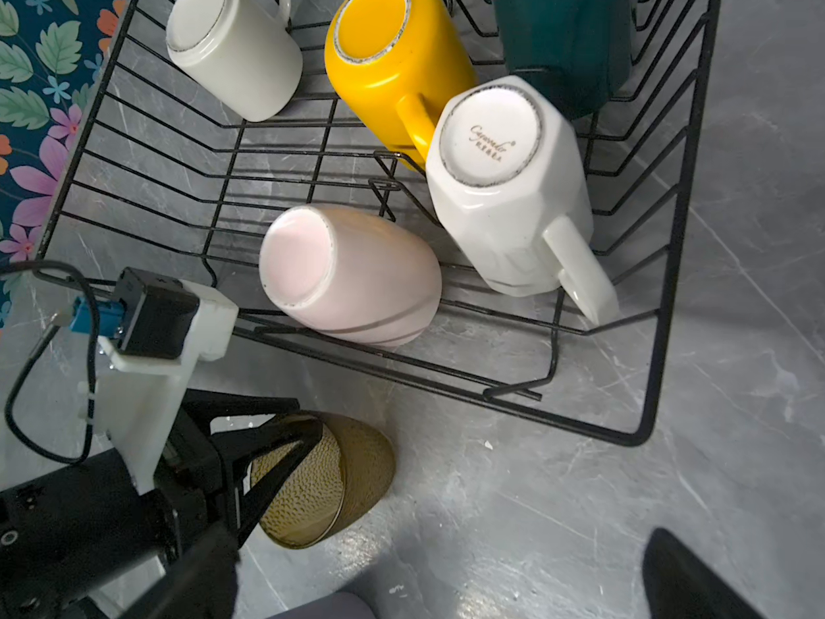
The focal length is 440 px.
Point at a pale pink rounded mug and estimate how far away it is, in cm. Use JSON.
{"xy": [355, 286], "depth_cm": 23.9}
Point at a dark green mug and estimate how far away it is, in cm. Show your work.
Pixel: (560, 7)
Opposite edges: (496, 18), (634, 18)
Apparent span = 634 − 496 = 138 px
True span ≈ 7.6 cm
Depth = focal length × true span ÷ apparent span = 440 × 7.6 ÷ 138 = 24.2 cm
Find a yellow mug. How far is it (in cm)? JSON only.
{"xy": [390, 54], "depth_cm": 24.5}
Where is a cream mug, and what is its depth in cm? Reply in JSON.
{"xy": [231, 48], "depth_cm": 35.5}
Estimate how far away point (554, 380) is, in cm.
29.6
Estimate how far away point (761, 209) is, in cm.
26.9
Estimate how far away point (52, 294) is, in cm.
54.5
